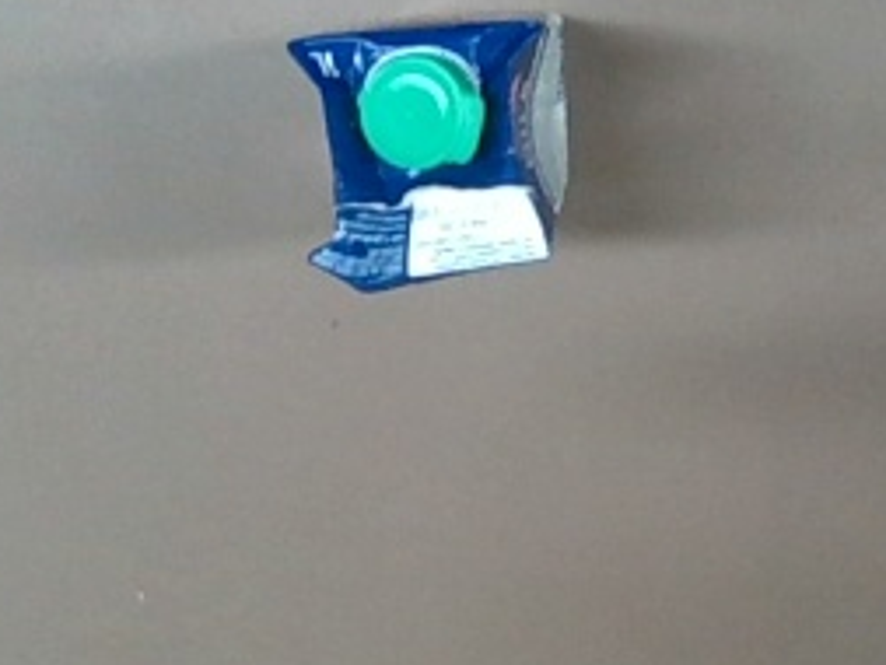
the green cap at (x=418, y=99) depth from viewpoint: 0.362 m
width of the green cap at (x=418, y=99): 0.033 m
